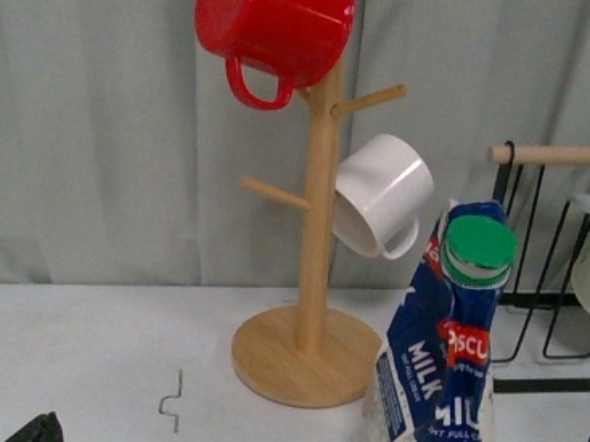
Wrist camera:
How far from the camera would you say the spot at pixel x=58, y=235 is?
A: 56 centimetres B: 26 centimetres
A

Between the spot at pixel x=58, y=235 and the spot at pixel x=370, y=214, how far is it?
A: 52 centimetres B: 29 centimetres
B

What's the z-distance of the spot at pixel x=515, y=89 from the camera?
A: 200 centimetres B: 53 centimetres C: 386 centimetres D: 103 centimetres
B

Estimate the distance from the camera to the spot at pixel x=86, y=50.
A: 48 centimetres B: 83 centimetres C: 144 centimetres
A

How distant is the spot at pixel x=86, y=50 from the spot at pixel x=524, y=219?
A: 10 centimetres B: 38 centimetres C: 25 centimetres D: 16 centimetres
B

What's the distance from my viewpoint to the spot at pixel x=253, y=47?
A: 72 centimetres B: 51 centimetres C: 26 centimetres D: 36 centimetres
D

